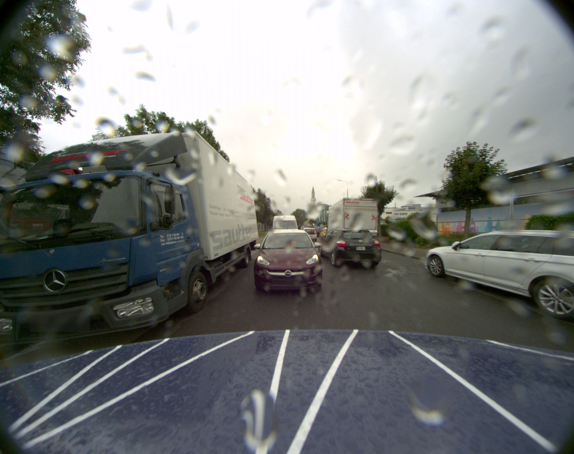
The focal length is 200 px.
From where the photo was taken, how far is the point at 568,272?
3225mm

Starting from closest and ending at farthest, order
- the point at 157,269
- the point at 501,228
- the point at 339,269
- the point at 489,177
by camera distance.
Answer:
the point at 157,269, the point at 339,269, the point at 489,177, the point at 501,228

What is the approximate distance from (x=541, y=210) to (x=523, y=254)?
15345mm

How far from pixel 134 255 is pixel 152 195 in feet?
3.39

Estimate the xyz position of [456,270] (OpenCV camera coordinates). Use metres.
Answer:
(4.41, 1.08, 5.28)

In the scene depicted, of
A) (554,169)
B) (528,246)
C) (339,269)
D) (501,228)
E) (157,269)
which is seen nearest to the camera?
(157,269)

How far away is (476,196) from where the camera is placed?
11.8 metres

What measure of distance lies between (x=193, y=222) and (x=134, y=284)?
6.21 ft

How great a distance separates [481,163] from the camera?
38.8 ft

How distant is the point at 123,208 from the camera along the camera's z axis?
156 inches

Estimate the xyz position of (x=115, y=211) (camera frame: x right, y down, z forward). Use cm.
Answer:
(-340, -35, 396)

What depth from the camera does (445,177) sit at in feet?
41.4

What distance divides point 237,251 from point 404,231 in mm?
15486

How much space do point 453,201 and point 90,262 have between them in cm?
1682

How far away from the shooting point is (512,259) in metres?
4.05

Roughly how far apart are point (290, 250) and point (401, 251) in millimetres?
9994

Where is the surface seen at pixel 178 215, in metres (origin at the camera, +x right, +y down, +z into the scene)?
(-2.03, -0.26, 3.73)

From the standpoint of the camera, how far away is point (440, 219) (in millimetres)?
22153

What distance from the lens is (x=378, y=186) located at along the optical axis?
77.9 ft

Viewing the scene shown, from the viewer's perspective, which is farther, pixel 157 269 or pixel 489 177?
pixel 489 177

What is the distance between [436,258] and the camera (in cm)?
607

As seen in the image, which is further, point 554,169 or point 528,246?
point 554,169
